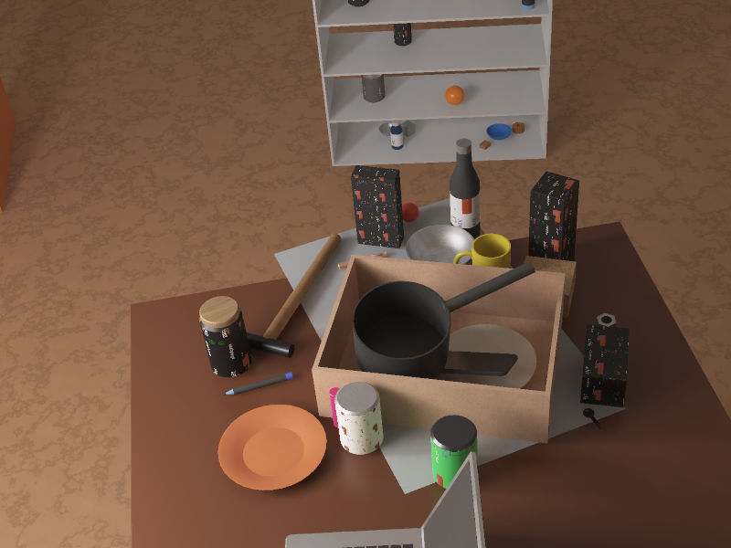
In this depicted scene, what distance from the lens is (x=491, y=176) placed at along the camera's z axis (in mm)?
3918

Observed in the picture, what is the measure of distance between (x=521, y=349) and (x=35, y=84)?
3.33 m

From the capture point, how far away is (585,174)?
3883 mm

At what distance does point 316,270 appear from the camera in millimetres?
2166

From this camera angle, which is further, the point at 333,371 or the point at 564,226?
the point at 564,226

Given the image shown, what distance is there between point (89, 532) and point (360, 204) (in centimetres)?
131.6

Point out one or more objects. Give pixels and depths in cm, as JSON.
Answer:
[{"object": "bottle", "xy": [465, 191], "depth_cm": 213.6}, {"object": "box", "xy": [554, 217], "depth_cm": 202.7}]

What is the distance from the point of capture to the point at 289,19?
4915 mm

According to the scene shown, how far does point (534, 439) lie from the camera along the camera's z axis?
1.82 m

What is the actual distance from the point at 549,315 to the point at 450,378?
243mm

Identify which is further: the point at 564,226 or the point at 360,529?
the point at 564,226

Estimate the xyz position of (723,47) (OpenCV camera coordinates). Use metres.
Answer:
(1.478, -0.938, 4.454)

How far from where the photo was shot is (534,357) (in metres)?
1.95

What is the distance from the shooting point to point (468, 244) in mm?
2180

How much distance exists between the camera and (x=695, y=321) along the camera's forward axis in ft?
10.81

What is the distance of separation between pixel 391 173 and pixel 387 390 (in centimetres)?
50.4

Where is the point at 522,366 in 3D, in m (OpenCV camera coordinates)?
(0.282, 0.167, 1.939)
